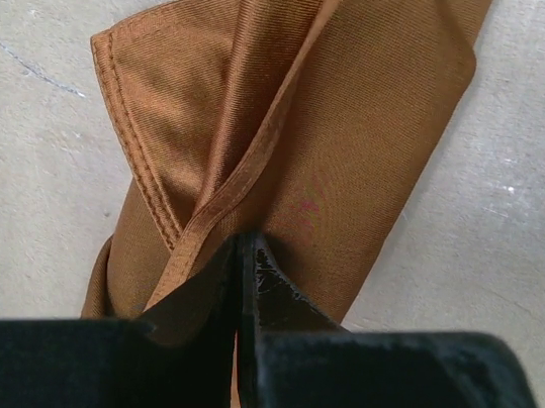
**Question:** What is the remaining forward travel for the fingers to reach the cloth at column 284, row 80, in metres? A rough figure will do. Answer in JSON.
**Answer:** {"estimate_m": 0.02}

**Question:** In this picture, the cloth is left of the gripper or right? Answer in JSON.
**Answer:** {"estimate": "right"}

